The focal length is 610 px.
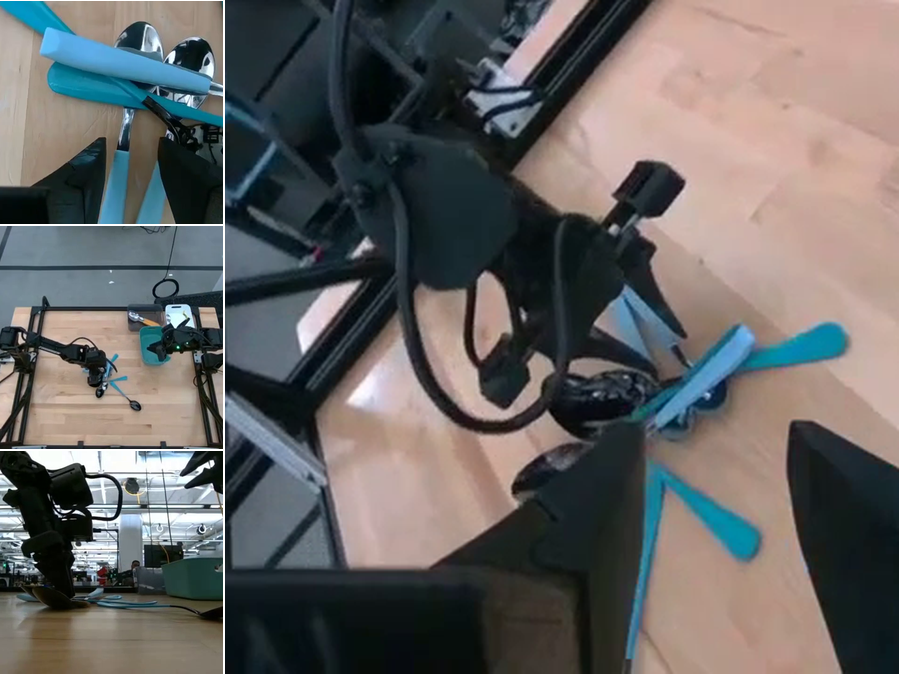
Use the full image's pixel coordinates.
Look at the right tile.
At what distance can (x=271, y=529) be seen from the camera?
102.36 inches

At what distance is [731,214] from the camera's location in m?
0.441

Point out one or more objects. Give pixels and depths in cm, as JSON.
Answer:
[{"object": "pale blue handle", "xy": [708, 373], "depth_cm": 37.7}]

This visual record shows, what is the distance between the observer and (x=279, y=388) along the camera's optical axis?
72.8cm

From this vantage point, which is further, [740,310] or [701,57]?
[701,57]

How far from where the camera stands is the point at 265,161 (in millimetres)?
2469

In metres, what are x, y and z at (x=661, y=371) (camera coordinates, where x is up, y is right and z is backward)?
(-0.025, 0.072, -0.427)

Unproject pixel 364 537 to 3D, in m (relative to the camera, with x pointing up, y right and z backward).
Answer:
(-0.186, -0.178, -0.591)

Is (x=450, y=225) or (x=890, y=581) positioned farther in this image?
(x=450, y=225)

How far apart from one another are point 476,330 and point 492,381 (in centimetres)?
22.4

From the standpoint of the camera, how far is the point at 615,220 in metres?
0.376

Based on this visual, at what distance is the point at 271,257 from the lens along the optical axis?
134.26 inches

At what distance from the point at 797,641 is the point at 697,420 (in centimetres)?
14.3

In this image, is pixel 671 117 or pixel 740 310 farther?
pixel 671 117

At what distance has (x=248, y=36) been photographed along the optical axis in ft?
1.054

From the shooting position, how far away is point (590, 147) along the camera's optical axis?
598 mm

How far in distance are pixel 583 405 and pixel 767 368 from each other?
0.432 feet

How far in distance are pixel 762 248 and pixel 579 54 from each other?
0.357m
